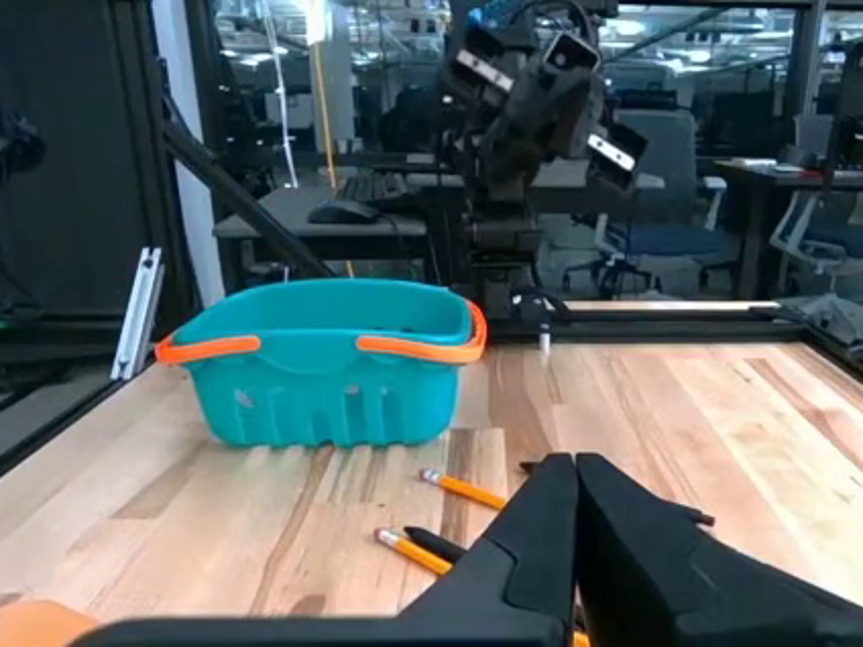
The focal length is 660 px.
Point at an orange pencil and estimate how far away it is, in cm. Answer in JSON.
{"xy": [385, 536], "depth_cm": 40.6}
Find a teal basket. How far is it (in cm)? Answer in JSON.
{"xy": [322, 359], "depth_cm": 46.0}
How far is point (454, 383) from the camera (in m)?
0.518
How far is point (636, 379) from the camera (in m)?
0.659
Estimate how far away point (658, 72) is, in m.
3.618
